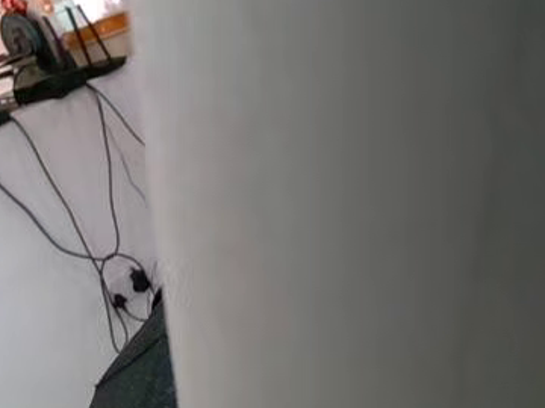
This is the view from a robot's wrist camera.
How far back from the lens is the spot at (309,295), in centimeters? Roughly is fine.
6 cm
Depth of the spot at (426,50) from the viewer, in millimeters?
55 mm
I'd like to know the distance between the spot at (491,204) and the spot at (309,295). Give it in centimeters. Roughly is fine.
2 cm
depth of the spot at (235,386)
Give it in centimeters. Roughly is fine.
6 cm
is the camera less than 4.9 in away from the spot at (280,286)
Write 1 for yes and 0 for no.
1
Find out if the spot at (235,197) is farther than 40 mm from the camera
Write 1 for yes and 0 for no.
1
